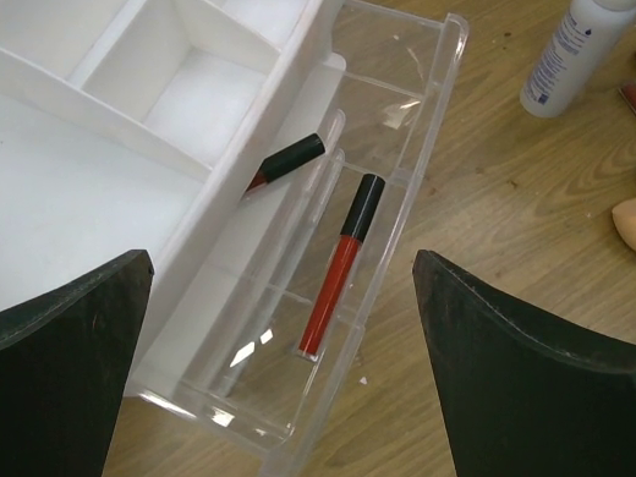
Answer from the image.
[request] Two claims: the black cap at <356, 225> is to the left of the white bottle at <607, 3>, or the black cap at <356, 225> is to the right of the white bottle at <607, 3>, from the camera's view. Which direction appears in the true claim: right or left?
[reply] Left
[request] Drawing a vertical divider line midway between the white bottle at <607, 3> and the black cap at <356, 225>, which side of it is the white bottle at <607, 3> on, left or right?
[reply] Right
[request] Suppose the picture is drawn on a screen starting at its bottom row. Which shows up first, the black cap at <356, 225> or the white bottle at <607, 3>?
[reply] The black cap
